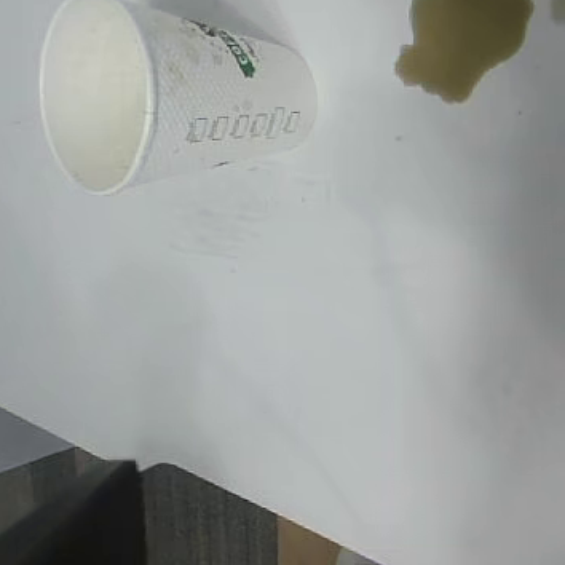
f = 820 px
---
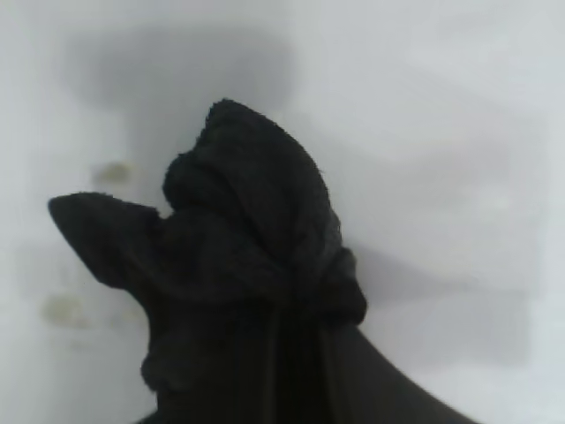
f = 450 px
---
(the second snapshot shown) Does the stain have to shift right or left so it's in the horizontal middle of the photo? right
